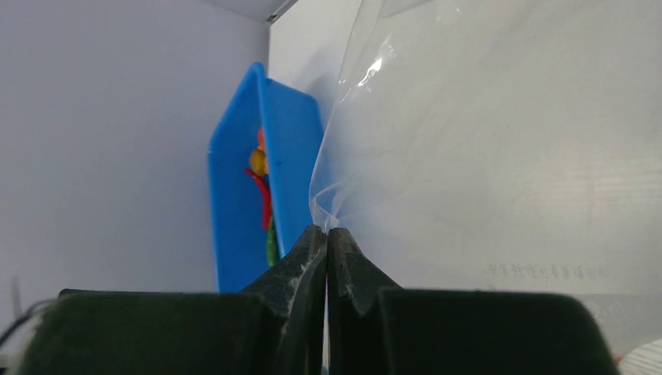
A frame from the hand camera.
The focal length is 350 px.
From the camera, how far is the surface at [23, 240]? Around 58.9 cm.
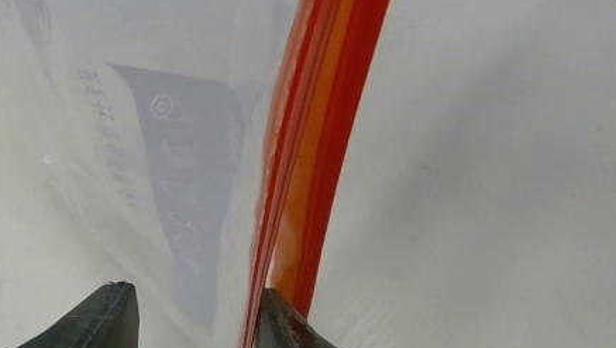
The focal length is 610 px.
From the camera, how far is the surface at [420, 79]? Around 49.8 cm.
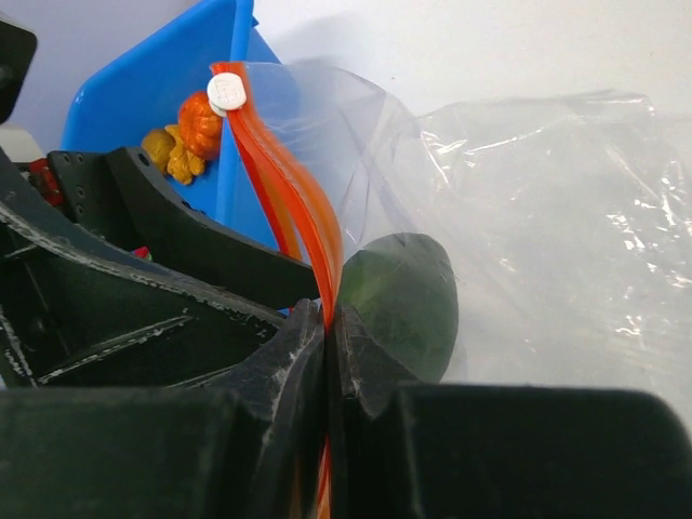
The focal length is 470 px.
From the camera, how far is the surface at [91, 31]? Around 60.3 cm.
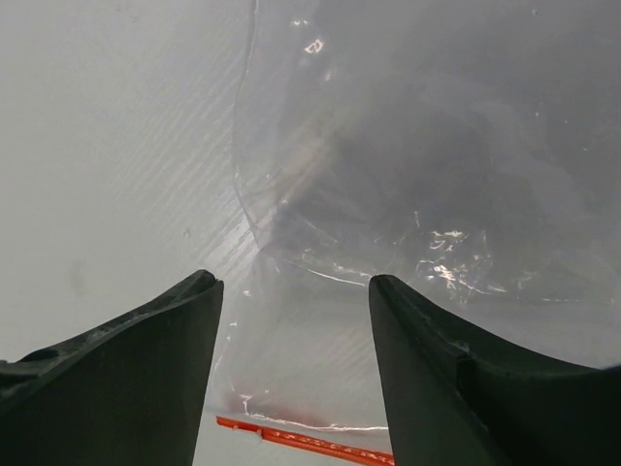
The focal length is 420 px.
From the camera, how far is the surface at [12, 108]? Around 20.1 cm.
